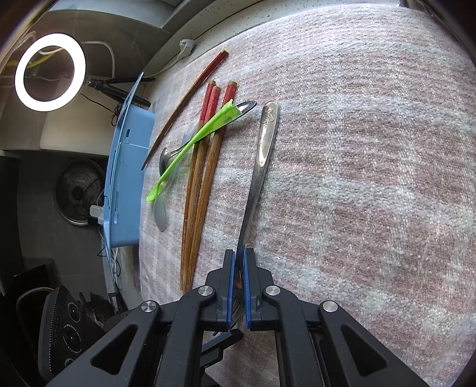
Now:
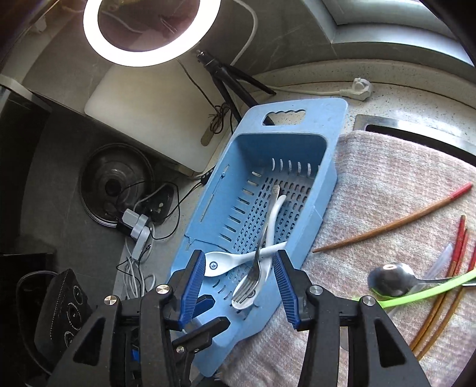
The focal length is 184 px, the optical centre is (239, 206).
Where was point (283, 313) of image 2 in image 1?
[140, 218]
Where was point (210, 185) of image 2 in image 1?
[110, 159]
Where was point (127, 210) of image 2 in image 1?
[92, 206]
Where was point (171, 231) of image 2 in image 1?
hidden
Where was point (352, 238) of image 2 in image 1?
[151, 150]
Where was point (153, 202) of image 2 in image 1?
hidden
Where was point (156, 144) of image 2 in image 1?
[89, 149]
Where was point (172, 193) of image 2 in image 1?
hidden
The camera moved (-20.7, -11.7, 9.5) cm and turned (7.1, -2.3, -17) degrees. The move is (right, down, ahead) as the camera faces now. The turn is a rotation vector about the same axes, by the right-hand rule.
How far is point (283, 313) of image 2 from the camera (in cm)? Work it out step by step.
Same point in image 1: (140, 218)
Lens distortion: too large to triangulate
Estimated depth ≈ 18.3 cm
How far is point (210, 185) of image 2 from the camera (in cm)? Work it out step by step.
Same point in image 1: (110, 159)
Lens distortion: too large to triangulate
Estimated depth ≈ 28.0 cm
